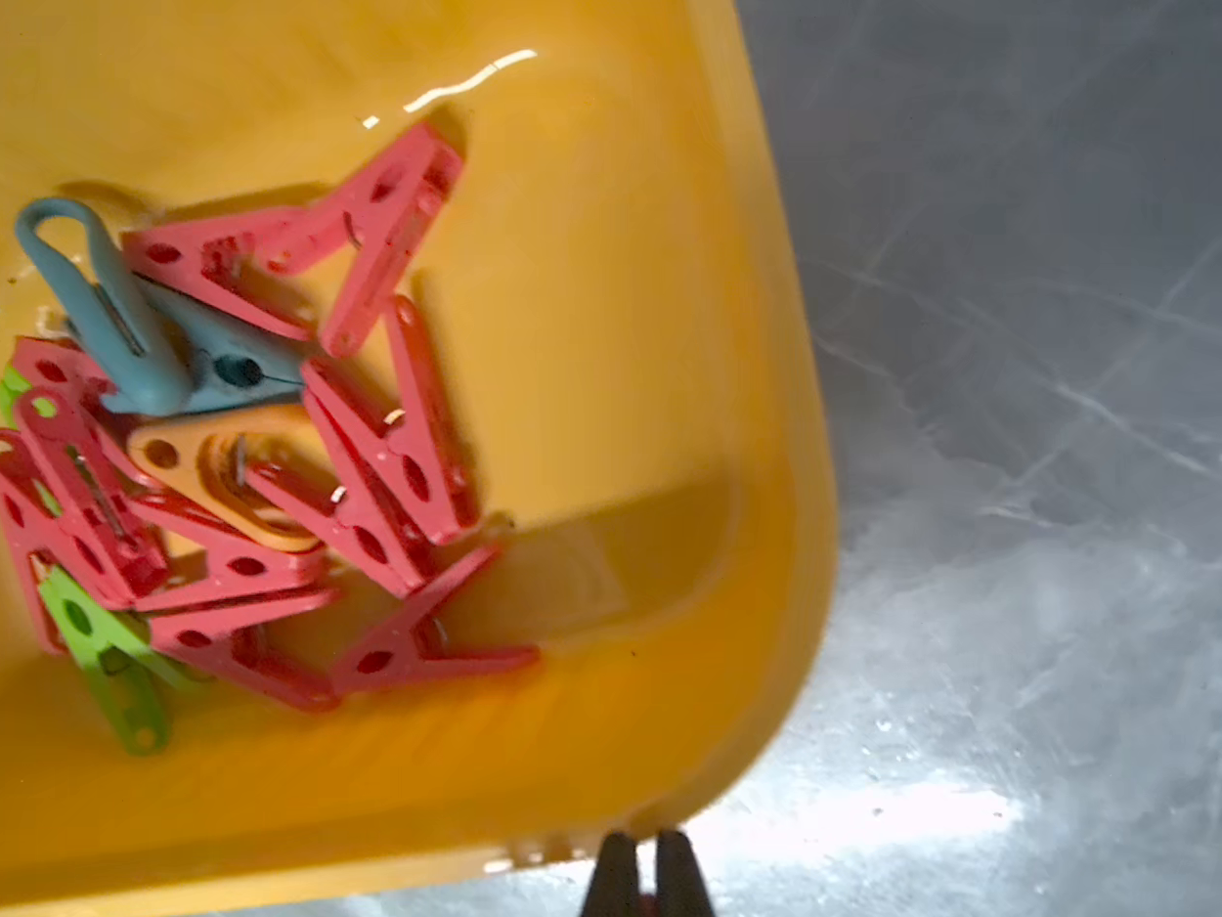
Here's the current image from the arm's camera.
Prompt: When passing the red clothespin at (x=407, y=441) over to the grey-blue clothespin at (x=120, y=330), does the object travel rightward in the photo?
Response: no

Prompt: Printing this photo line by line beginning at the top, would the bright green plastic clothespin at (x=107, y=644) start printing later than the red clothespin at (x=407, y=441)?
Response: yes

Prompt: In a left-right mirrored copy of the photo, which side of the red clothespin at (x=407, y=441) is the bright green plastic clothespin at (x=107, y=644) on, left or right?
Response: right

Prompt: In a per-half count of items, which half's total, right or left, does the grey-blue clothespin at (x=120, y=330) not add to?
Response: right

